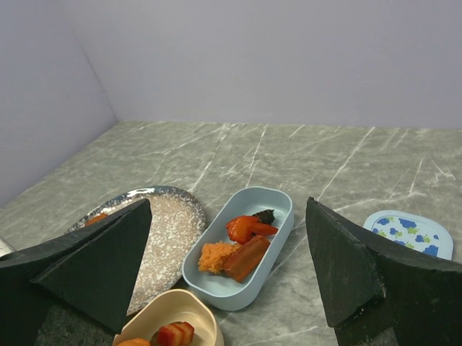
> Where does the speckled plate at pixel x=178, y=214 sit, left or right, with respect to the gripper?
Left
